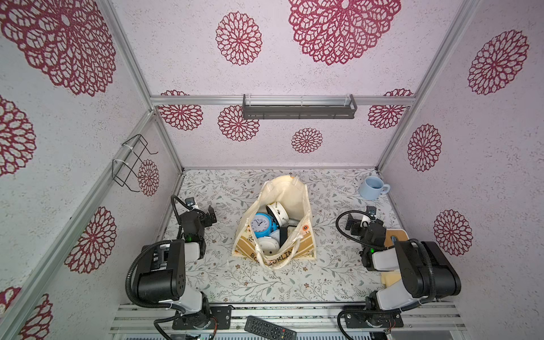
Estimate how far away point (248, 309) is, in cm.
78.3
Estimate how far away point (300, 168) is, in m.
1.254
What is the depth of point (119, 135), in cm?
78.0
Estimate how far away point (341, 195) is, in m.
1.116
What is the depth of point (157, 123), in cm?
100.2
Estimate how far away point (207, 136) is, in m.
1.108
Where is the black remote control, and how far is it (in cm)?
(253, 324), 72.3 cm
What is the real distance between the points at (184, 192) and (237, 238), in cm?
50.5
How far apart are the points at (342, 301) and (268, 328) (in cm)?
29.5
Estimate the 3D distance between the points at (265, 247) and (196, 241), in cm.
25.2
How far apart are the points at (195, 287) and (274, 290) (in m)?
0.308
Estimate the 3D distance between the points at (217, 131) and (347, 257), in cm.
86.4
